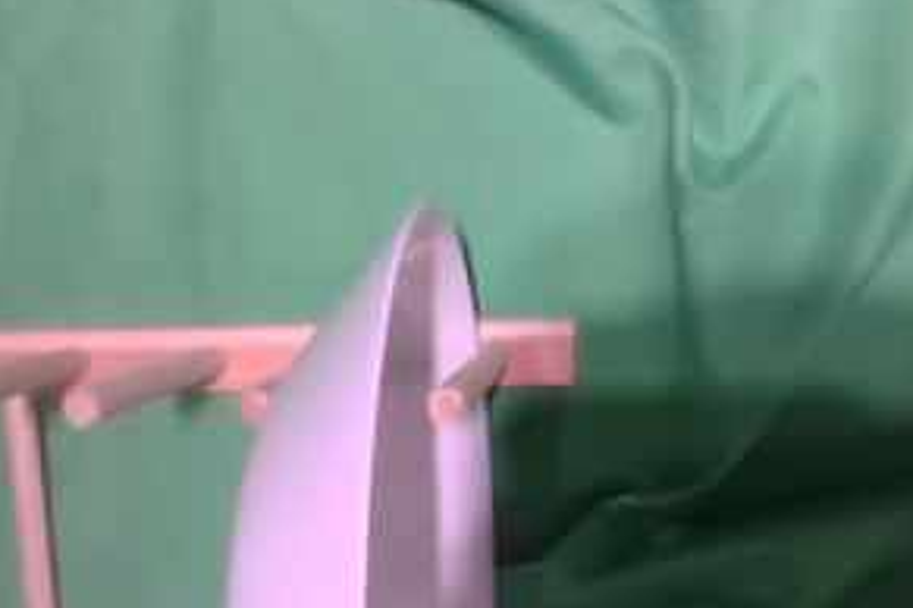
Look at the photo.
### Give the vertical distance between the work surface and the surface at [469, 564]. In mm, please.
19 millimetres

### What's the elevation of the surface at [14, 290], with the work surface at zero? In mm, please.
0 millimetres

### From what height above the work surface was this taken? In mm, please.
410 millimetres

